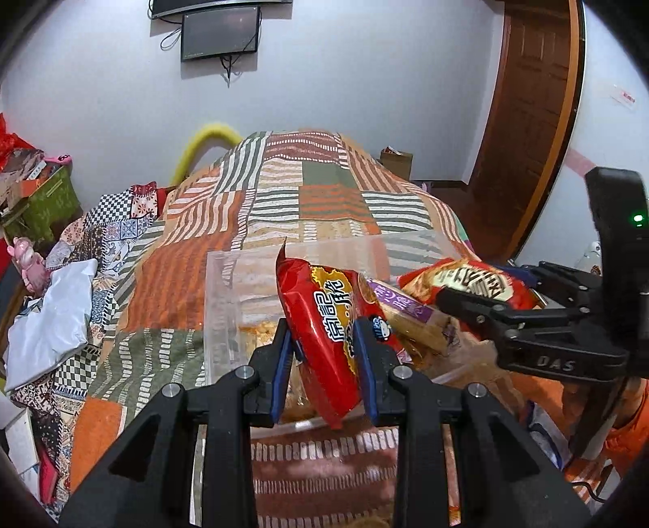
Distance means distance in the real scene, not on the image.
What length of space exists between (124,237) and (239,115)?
36.07 inches

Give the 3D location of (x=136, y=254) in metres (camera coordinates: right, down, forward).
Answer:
(-0.386, -0.016, 0.404)

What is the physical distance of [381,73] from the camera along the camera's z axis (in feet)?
3.943

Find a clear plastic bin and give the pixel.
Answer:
(227,301)

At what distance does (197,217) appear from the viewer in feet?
1.351

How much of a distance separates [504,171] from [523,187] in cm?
24.1

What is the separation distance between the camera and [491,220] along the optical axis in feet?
5.726

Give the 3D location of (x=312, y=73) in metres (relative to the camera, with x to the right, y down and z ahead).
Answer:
(-0.073, -1.057, 1.105)

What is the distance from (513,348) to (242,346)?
0.210 metres

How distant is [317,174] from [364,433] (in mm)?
436

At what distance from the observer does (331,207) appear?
0.390 m

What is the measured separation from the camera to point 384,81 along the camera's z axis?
124.5cm

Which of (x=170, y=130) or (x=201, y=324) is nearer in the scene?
(x=201, y=324)

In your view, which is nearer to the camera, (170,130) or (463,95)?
(170,130)

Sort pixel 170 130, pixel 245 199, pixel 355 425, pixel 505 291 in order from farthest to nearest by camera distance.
pixel 170 130
pixel 245 199
pixel 355 425
pixel 505 291

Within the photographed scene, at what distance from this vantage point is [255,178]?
1.453 feet

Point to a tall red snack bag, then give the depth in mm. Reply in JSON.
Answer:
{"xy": [322, 325], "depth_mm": 104}

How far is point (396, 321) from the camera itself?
0.217 m

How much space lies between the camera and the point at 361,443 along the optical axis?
166mm
